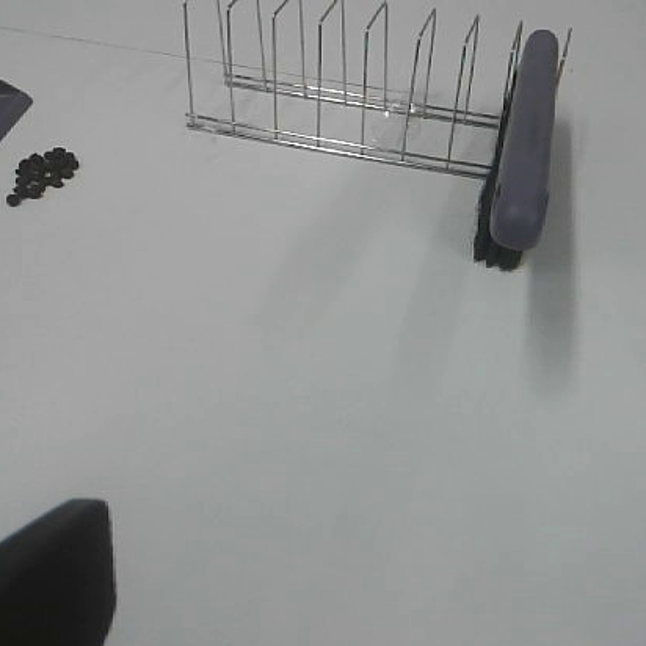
Operator: How much higher or lower than the tool line is the brush seen at (521, 141), as seen by the wrist camera? Roughly is fine. Reply in plain English.
Robot: Looks like 1 inch up.
Operator: How much further along its pointing direction must the tool tip go to reach the level of the brush seen at (521, 141)? Roughly is fine. Reply in plain English.
Robot: Approximately 14 inches.
Operator: Must the jaws be moved left so they line up with the brush seen at (521, 141)?
Robot: no
